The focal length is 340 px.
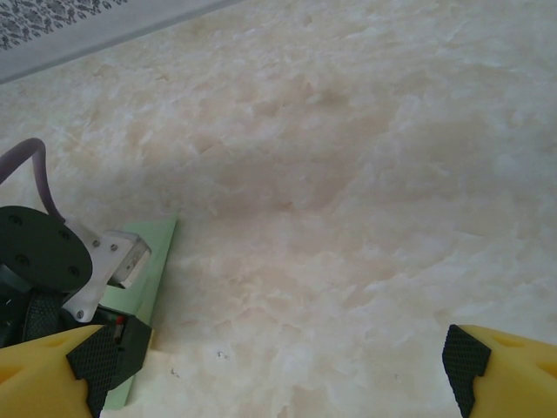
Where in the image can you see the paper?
(152,261)

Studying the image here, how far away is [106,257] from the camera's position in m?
0.27

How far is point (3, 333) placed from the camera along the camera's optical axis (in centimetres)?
16.3

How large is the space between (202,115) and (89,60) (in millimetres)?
333

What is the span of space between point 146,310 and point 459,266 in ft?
0.99

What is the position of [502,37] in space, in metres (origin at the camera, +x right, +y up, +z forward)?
(0.218, 0.171, 0.329)

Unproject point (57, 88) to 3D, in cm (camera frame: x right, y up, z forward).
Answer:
(-40.7, 22.8, 62.2)

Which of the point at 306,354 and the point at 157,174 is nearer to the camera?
the point at 306,354

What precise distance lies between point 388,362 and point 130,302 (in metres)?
0.27

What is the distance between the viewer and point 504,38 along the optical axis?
32.8 centimetres

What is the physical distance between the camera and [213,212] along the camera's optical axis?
0.38 m

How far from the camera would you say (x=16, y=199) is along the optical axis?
0.53m

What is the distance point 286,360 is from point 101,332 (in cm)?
22.8

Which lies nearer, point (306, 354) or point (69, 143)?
point (306, 354)

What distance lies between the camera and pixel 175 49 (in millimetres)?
525

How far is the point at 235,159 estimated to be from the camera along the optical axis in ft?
1.29

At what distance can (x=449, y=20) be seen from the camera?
359 mm

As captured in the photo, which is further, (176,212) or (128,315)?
(176,212)
